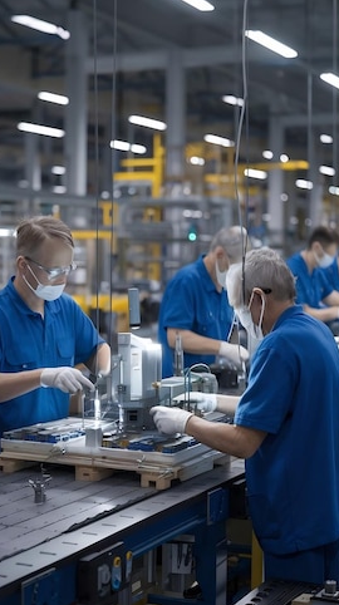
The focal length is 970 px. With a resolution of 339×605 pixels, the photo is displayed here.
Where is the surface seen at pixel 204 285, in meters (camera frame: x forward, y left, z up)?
(4.95, -0.18, 0.09)

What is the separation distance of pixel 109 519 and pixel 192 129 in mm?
17896

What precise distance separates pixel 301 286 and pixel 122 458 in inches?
164

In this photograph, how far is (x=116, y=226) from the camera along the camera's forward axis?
10771mm

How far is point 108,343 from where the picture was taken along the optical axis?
450cm

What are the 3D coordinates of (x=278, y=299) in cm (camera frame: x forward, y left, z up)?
(290, -32, 1)

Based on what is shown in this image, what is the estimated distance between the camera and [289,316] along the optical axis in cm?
287

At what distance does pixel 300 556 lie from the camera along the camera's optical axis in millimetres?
2866

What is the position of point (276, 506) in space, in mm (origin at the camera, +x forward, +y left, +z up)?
(2849, -316, -601)

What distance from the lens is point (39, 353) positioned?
3.60 metres

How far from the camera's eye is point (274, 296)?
2.89m

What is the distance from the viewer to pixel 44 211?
34.3 ft

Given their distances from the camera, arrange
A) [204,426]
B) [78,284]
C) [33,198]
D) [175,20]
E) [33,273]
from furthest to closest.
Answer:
[175,20], [78,284], [33,198], [33,273], [204,426]

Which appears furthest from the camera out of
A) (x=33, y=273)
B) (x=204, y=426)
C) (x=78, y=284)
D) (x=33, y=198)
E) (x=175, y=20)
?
(x=175, y=20)

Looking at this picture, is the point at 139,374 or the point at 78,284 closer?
the point at 139,374

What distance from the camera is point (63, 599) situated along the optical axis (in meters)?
2.29

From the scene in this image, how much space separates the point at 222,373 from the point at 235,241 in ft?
2.18

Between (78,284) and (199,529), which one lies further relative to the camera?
(78,284)

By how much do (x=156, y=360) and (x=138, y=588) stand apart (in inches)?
31.5

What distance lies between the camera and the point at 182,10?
1283cm

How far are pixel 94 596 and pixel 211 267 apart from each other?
2.82m

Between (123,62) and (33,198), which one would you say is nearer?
(33,198)

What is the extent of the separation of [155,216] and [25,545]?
33.7 ft
